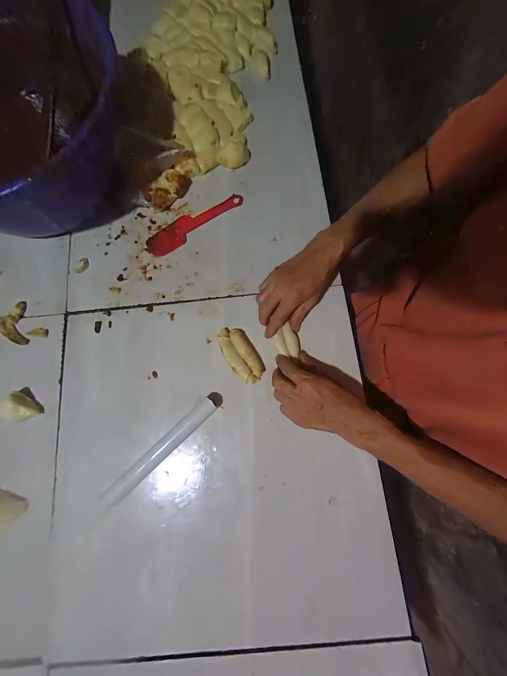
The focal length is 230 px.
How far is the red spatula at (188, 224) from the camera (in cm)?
44.5
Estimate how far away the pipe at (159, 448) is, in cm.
35.6
